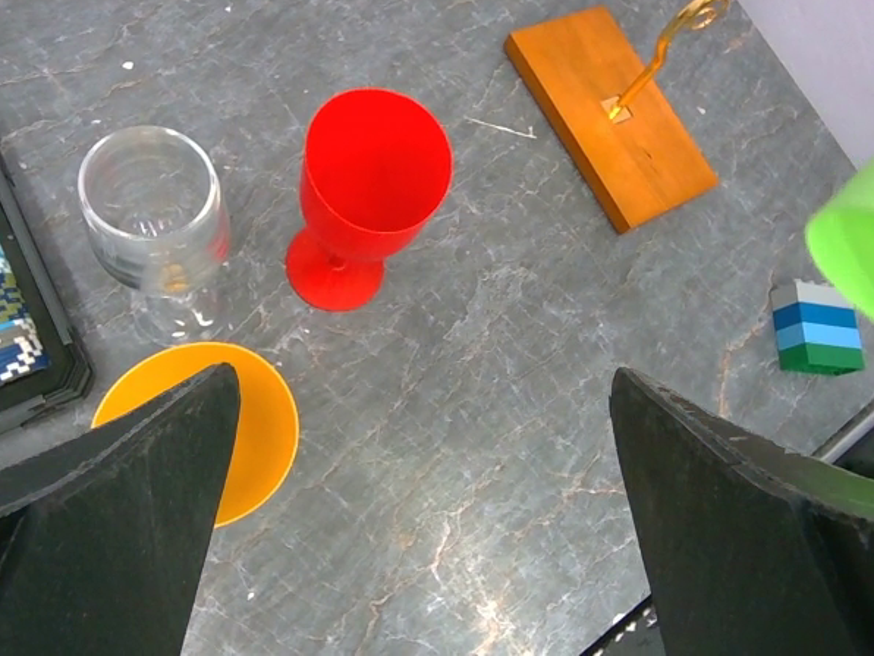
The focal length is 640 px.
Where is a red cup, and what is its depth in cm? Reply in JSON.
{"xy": [376, 175], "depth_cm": 39.5}
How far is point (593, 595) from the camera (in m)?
0.47
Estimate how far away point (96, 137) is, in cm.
46.5
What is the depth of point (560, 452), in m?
0.49
